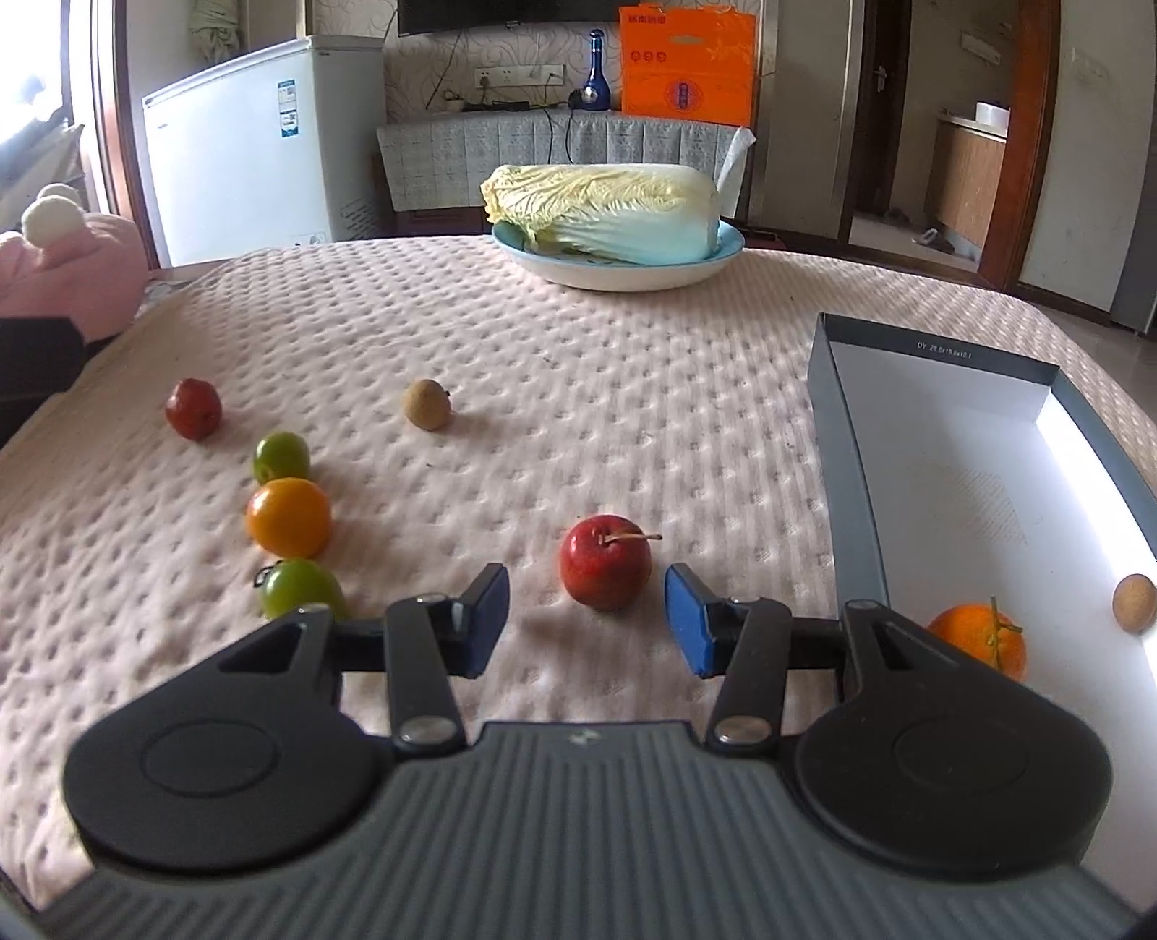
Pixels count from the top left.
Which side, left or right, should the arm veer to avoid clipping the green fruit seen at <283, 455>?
Right
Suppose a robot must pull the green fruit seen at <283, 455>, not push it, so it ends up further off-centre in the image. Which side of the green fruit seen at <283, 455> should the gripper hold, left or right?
Left
